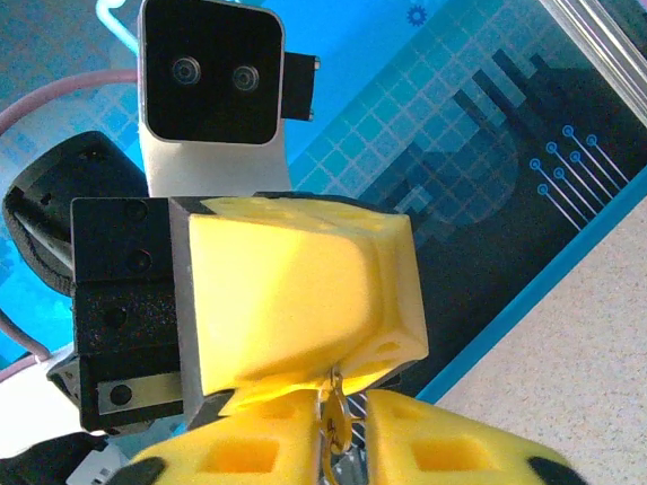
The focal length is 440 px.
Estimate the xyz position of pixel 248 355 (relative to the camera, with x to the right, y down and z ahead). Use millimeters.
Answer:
(-13, 20, 77)

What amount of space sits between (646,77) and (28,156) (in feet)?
3.064

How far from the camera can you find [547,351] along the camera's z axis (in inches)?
21.87

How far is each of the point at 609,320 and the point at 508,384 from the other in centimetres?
14.5

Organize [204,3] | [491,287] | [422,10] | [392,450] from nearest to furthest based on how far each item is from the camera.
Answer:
[392,450] < [204,3] < [422,10] < [491,287]

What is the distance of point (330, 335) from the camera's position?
0.072 m

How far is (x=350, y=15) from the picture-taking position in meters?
0.663

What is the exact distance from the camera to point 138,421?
0.433 ft

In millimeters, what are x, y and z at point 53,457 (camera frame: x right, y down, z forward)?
(-239, 191, 393)

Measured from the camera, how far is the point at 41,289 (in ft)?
2.232

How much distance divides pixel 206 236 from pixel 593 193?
2.586ft

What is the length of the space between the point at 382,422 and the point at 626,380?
479mm

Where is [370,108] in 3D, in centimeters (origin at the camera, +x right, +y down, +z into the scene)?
(7.3, -20.6, 68.2)

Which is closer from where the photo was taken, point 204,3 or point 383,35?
point 204,3

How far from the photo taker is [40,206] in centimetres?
19.2

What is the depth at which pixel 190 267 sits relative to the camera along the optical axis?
88mm

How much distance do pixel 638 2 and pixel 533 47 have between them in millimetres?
138

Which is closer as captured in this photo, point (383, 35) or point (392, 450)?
point (392, 450)

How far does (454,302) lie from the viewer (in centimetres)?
72.4

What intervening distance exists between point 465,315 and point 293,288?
70.5 centimetres

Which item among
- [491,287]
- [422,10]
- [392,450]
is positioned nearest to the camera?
[392,450]

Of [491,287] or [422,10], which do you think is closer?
[422,10]

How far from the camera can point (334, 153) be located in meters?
0.687
